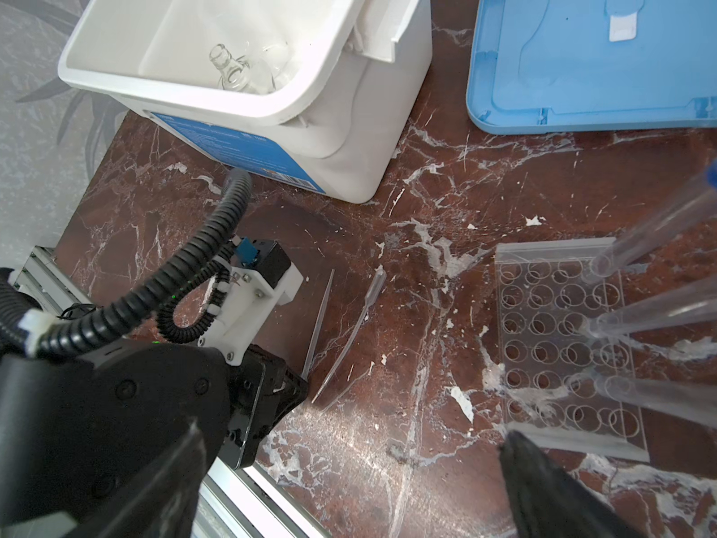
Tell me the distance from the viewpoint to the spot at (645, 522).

20 cm, roughly.

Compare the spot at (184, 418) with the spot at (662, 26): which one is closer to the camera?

Pretty sure it's the spot at (184, 418).

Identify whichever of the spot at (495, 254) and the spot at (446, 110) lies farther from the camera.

My answer is the spot at (446, 110).

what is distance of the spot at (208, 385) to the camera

I'd estimate 13 cm.

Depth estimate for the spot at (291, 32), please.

It's about 42 cm away.

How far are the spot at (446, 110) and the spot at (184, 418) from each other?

~34 cm

